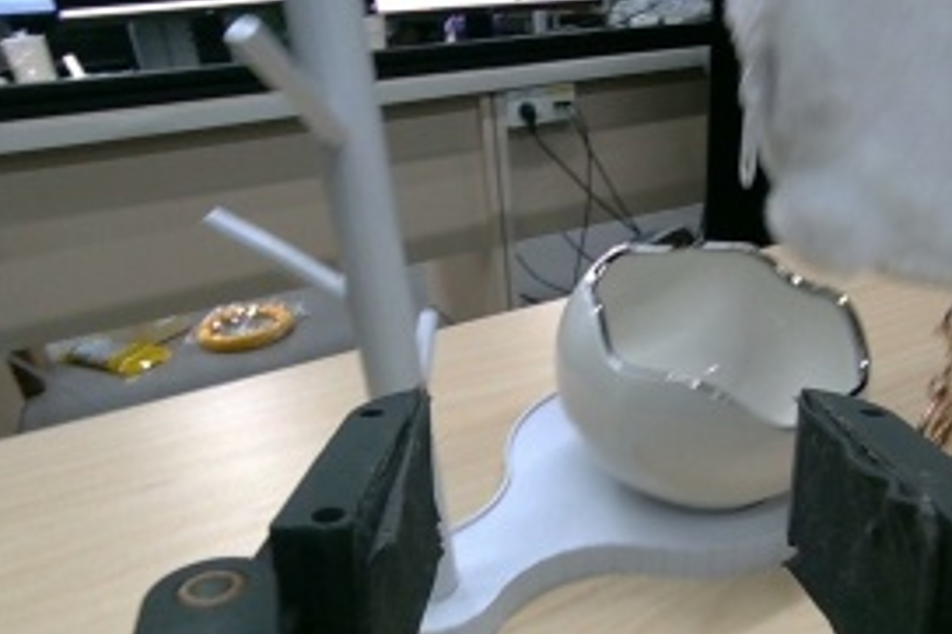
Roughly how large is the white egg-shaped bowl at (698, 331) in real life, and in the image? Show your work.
Physical size ≈ 13.0 cm
Opposite edges: (558, 378), (866, 378)
Size in the image = 866 − 558 = 308 px
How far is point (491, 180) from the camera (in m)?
1.695
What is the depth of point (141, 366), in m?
2.094
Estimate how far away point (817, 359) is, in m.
0.346
